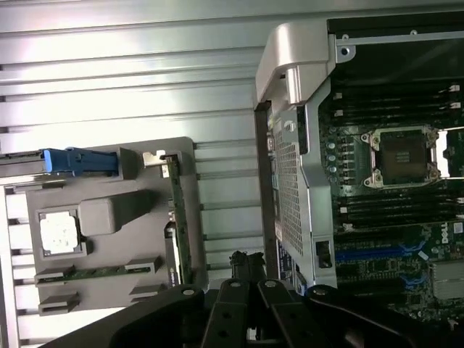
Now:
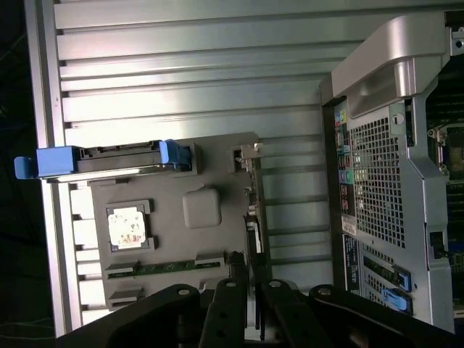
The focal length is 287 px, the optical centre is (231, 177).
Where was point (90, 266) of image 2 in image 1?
[26, 270]
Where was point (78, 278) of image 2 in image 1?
[14, 283]
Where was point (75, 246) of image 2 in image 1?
[12, 250]
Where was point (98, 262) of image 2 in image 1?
[33, 266]
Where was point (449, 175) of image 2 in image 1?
[382, 180]
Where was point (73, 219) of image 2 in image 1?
[9, 223]
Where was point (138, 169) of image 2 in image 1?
[31, 177]
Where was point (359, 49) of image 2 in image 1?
[264, 55]
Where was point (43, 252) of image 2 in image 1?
hidden
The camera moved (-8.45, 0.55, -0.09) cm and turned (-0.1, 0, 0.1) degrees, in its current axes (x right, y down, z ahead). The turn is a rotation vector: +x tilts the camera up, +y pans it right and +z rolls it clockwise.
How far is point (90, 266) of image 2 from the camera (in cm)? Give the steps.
Same point in image 1: (26, 270)
Lens distortion: small
Without the rotation = (26, 270) rotated by (0.1, 0, -0.1) degrees = (26, 270)
Parallax in x = 26 - 90 = -64 px
Pixels from centre = 26 - 231 = -205 px
Depth = (focal length * move right - pixels from centre * move ahead) / parallax = (287 * (-8.45) - (-205) * (-0.09)) / (-64) = (-2425.15 - 18.45) / (-64) = -2443.6 / (-64) = 38.2 cm
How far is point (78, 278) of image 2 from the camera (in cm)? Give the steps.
Same point in image 1: (14, 283)
Lens distortion: small
Without the rotation = (14, 283) rotated by (0.1, 0, -0.1) degrees = (14, 283)
Parallax in x = 14 - 78 = -64 px
Pixels from centre = 14 - 231 = -217 px
Depth = (focal length * move right - pixels from centre * move ahead) / parallax = (287 * (-8.45) - (-217) * (-0.09)) / (-64) = (-2425.15 - 19.53) / (-64) = -2444.68 / (-64) = 38.2 cm
